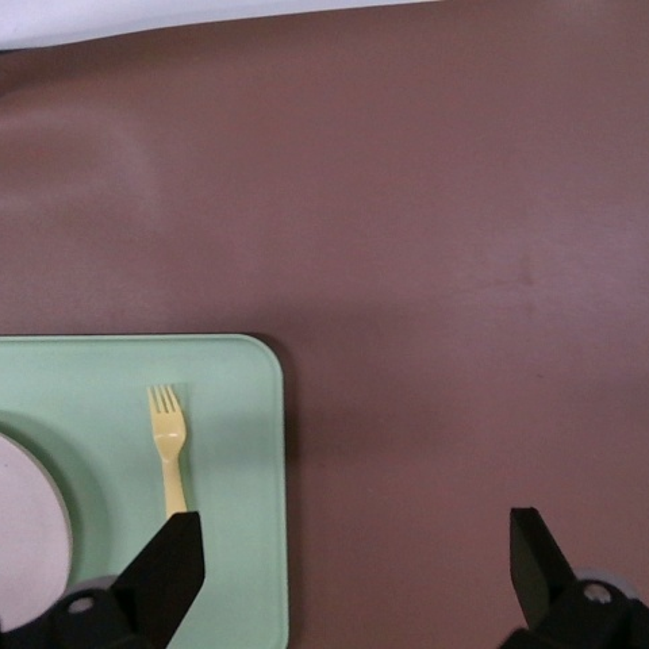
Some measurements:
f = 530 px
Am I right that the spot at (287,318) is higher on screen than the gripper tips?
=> Yes
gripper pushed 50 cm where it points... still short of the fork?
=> No
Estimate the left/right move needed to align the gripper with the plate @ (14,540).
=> Left by 28.0 cm
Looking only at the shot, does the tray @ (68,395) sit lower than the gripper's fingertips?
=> No
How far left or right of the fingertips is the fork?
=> Left by 16.0 cm
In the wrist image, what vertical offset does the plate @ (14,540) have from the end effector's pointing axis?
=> Down by 13.3 cm
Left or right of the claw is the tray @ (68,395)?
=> Left
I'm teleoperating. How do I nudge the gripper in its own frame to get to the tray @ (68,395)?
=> Left by 24.0 cm, down by 2.2 cm, forward by 24.3 cm
